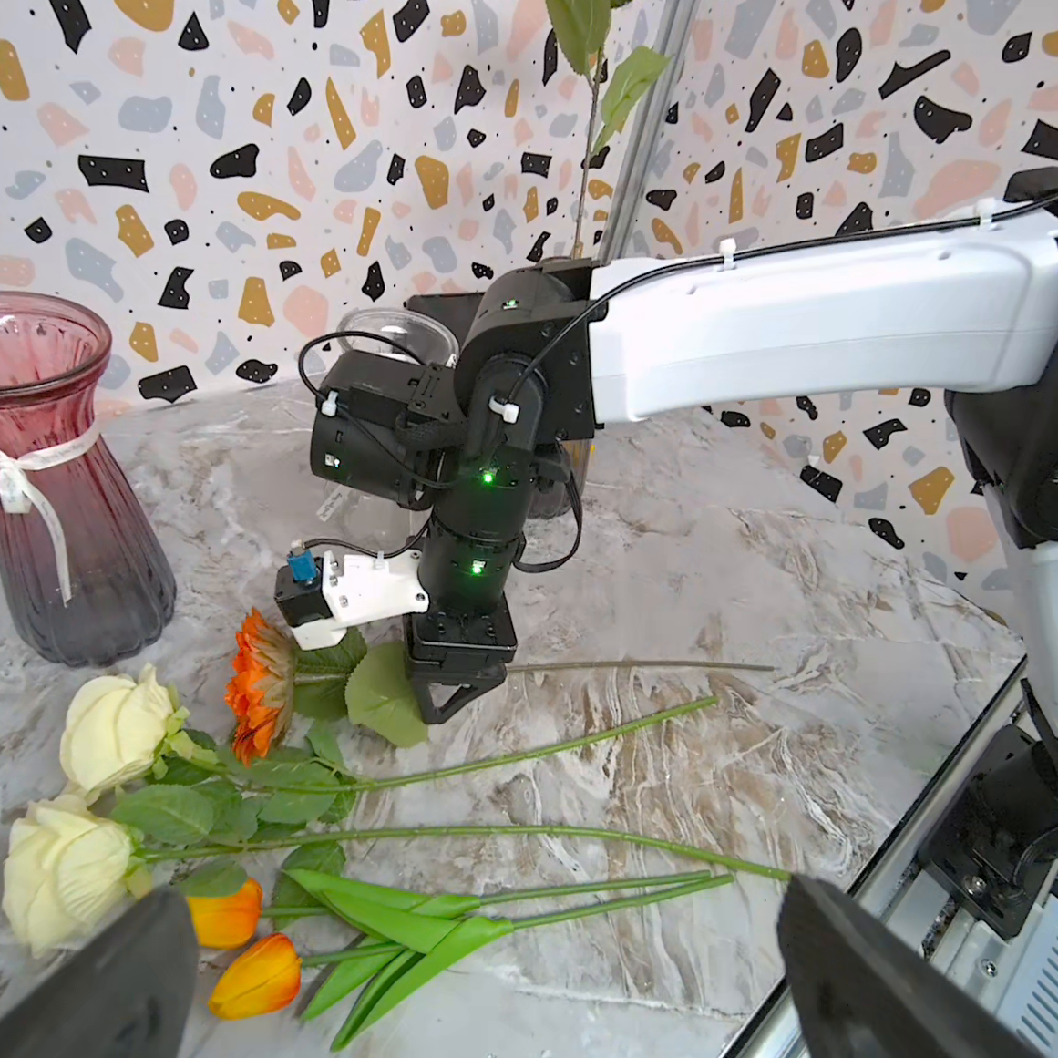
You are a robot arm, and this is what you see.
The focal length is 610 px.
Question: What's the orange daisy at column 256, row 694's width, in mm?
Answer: Best guess: 37 mm.

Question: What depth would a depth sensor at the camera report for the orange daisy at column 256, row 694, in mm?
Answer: Its depth is about 357 mm.

